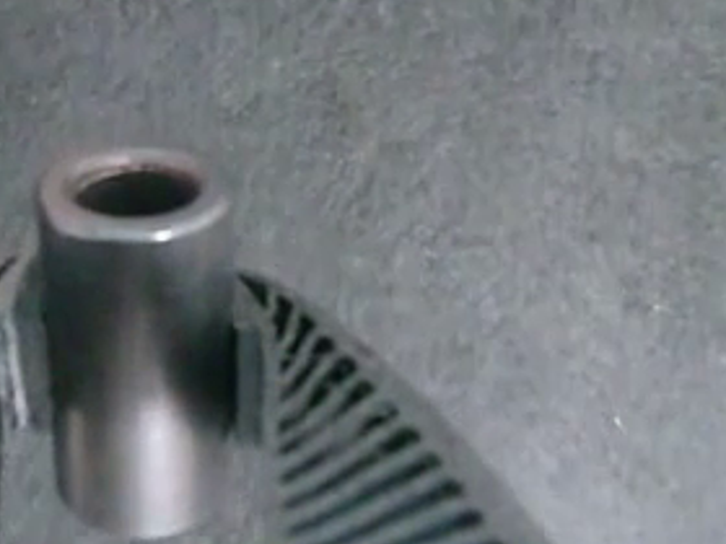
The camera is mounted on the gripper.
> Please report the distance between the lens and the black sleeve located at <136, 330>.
I'd estimate 0.119 m.
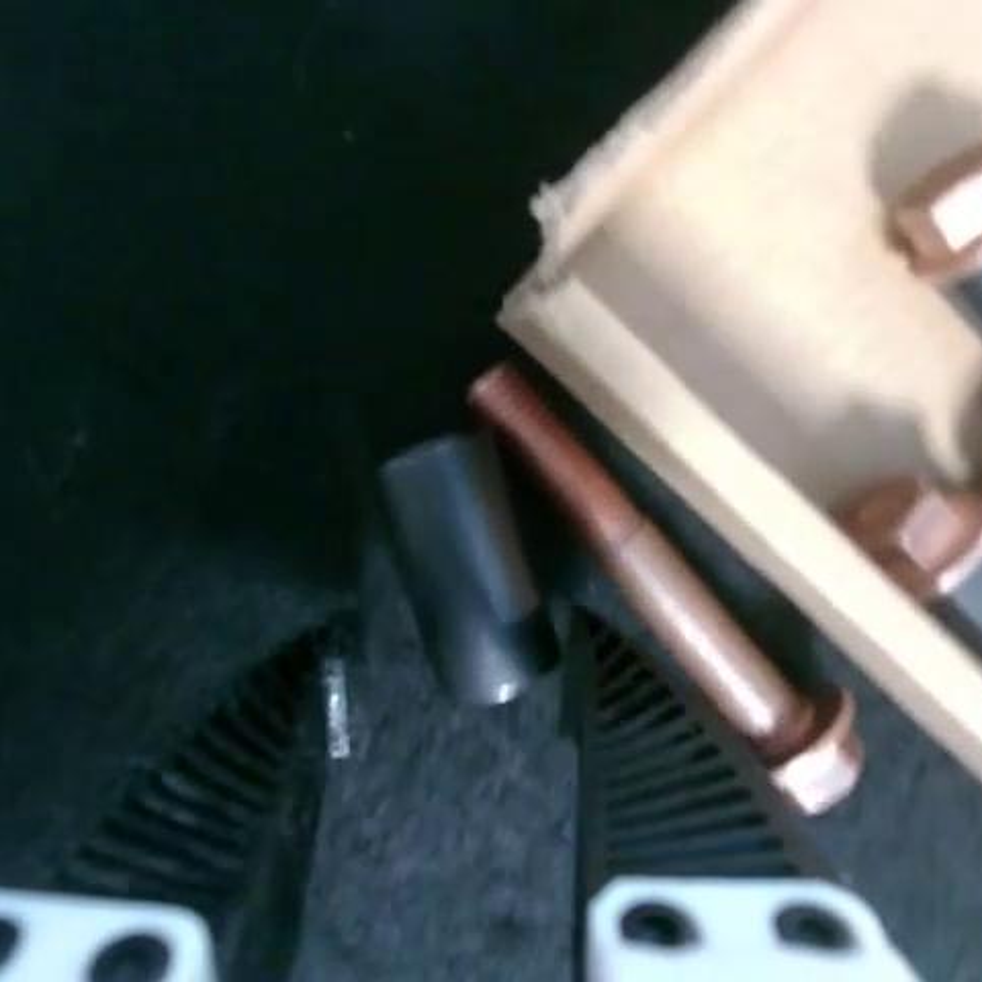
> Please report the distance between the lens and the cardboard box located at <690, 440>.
I'd estimate 0.105 m.
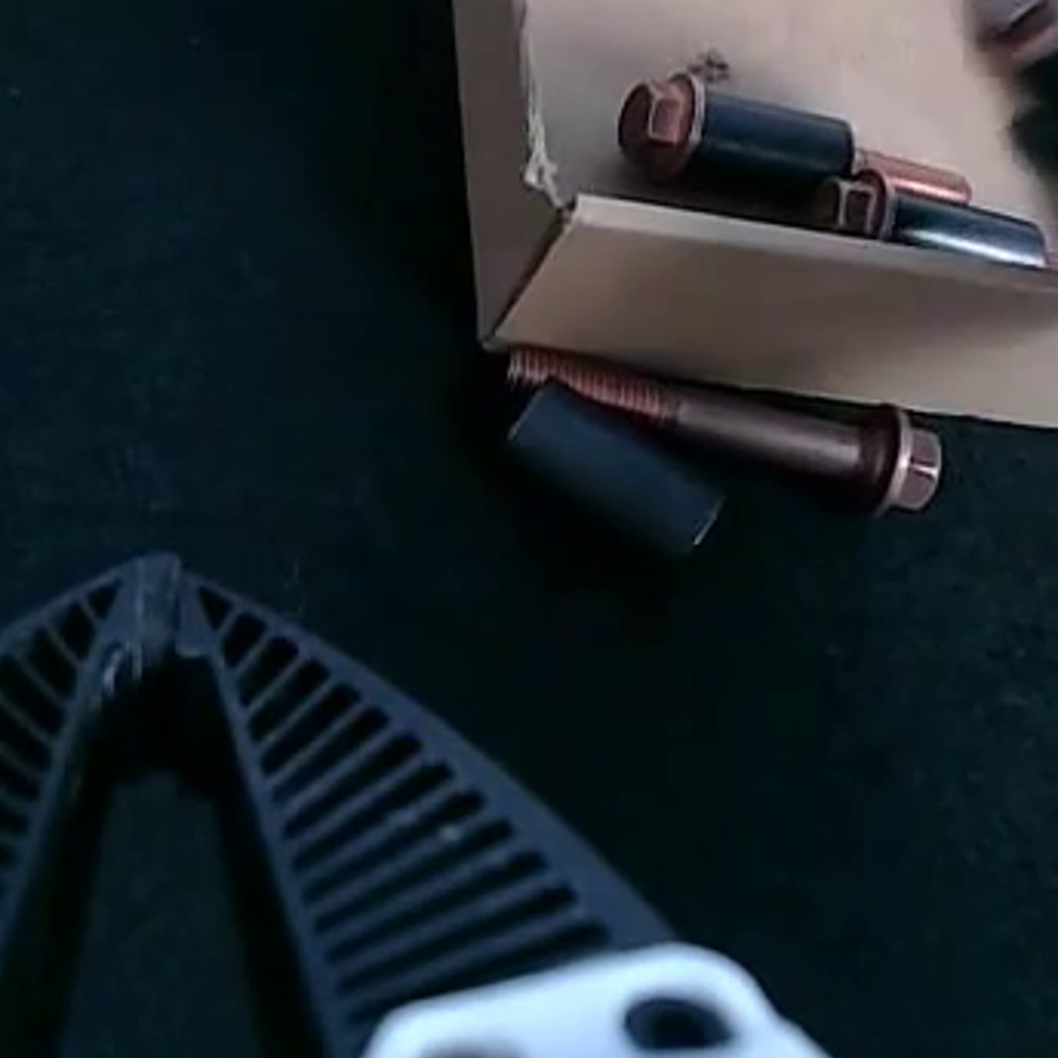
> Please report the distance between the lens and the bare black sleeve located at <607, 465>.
I'd estimate 0.215 m.
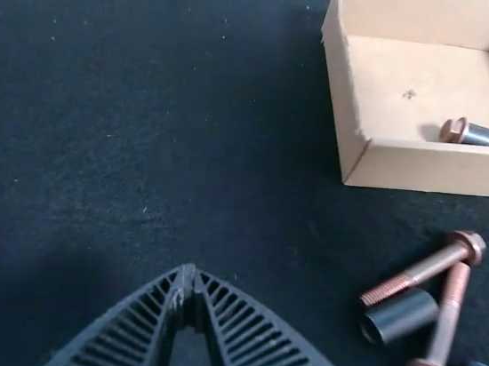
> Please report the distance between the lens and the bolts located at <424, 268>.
I'd estimate 0.200 m.
